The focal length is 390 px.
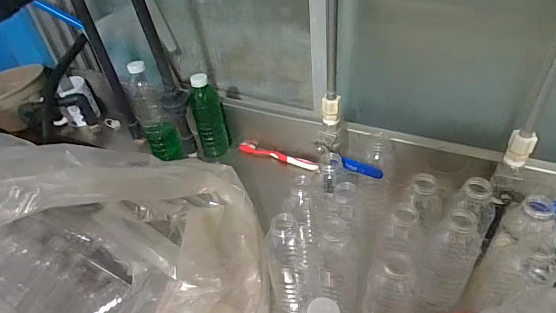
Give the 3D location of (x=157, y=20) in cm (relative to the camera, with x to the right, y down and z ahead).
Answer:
(-27.3, -30.6, 87.7)

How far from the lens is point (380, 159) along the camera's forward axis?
55.7 centimetres

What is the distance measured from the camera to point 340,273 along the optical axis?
52.0 centimetres

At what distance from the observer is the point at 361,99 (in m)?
0.754

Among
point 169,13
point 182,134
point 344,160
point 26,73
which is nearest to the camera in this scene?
point 344,160

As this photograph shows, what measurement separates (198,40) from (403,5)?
464 mm

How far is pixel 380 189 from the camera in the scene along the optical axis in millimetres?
615

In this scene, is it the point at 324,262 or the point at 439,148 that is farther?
the point at 439,148

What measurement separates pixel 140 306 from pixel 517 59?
743 mm

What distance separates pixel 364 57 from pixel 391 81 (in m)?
0.067

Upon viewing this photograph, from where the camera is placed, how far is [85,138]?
3.332 ft

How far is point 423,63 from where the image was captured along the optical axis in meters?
0.694

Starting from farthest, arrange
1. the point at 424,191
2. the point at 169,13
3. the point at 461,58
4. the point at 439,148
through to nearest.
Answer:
1. the point at 169,13
2. the point at 461,58
3. the point at 439,148
4. the point at 424,191

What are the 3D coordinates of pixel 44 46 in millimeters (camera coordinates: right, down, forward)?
(-619, -291, 1032)

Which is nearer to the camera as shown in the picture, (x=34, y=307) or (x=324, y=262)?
(x=324, y=262)

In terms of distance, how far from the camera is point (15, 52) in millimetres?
1009

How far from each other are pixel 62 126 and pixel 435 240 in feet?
2.940

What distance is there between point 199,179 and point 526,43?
0.614m

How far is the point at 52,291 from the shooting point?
2.287 ft

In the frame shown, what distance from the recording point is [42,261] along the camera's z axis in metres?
0.650

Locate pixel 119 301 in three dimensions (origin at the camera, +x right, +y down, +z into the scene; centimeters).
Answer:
(-26.2, 24.1, 64.5)

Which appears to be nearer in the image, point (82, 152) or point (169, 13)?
point (82, 152)

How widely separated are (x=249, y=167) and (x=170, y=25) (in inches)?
15.32
